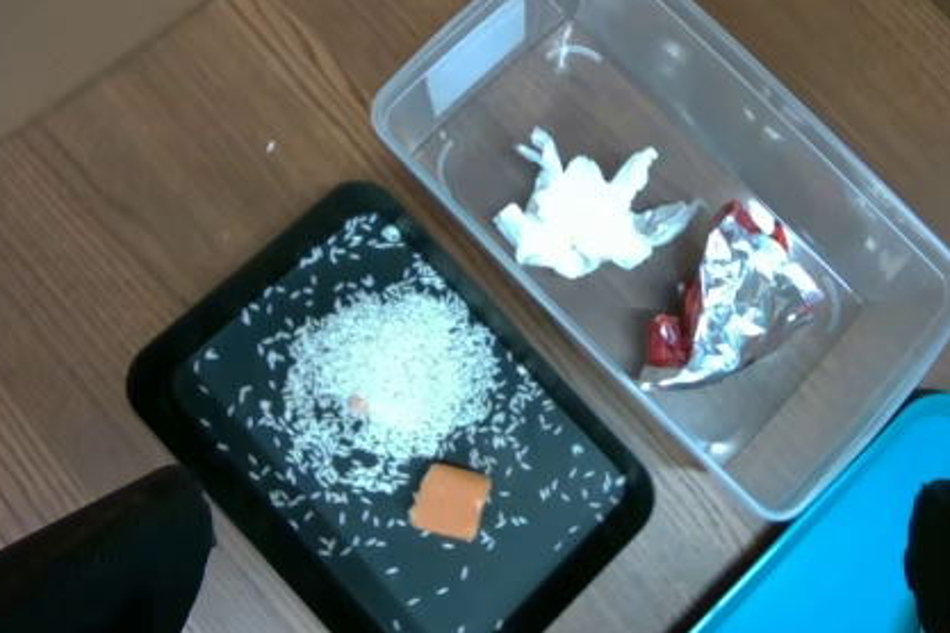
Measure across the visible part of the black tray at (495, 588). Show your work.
Actual size ≈ 19.8 cm
Edge pixels: (268, 559), (516, 331)
Size in pixels = √((516 - 268)² + (559 - 331)²) = 337 px
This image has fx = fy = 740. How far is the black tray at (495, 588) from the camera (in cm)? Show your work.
Depth = focal length · actual size / size in pixels = 740 · 19.8 / 337 = 43.5 cm
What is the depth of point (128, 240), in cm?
46.4
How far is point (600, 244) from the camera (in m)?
0.460
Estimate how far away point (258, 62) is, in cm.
49.6
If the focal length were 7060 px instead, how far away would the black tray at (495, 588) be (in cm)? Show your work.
Depth = focal length · actual size / size in pixels = 7060 · 19.8 / 337 = 414.8 cm
